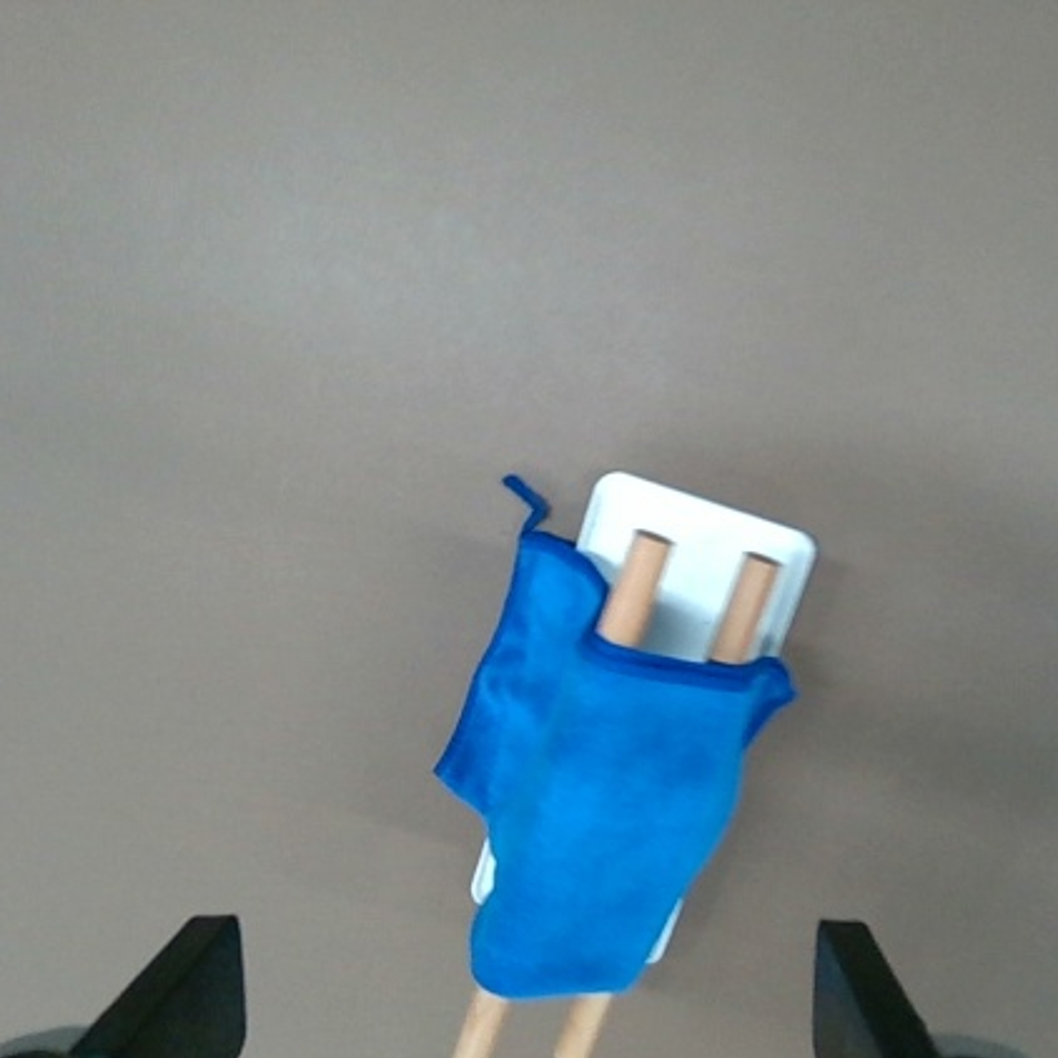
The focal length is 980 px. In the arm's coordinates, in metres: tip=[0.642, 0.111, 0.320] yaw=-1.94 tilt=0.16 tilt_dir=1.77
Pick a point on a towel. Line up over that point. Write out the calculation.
Towel: pixel (602, 801)
Going straight down, the gripper lands at: (631, 695)
Gap right in the picture ≈ -0.012 m
Gap up in the picture ≈ -0.042 m
Picture right, in the arm's axes = (cos(yaw), sin(yaw)) = (cos(-1.94), sin(-1.94)) = (-0.361, -0.933)
Picture up, in the arm's axes = (-sin(yaw), cos(yaw)) = (0.933, -0.361)
Move = gap right · picture right + gap up · picture up = -0.012 · (-0.361, -0.933) + (-0.042) · (0.933, -0.361) = (-0.035, 0.026) m
New position = tip + move = (0.642, 0.111) + (-0.035, 0.026) = (0.607, 0.137) m
Distance to move = √((-0.035)² + 0.026²) = 0.044 m
Lined up to begin with (within 0.02 m)? 0.044 ≥ 0.02, so no
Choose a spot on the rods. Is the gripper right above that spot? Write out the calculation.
Rods: pixel (633, 587)
Going straight down, the gripper lands at: (631, 695)
Gap right in the picture ≈ 0.001 m
Gap up in the picture ≈ 0.039 m
Picture right, in the arm's axes = (cos(yaw), sin(yaw)) = (cos(-1.94), sin(-1.94)) = (-0.361, -0.933)
Picture up, in the arm's axes = (-sin(yaw), cos(yaw)) = (0.933, -0.361)
Move = gap right · picture right + gap up · picture up = 0.001 · (-0.361, -0.933) + 0.039 · (0.933, -0.361) = (0.036, -0.015) m
New position = tip + move = (0.642, 0.111) + (0.036, -0.015) = (0.678, 0.096) m
Distance to move = √(0.036² + (-0.015)²) = 0.039 m
Lined up (within 0.02 m)? 0.039 ≥ 0.02, so no
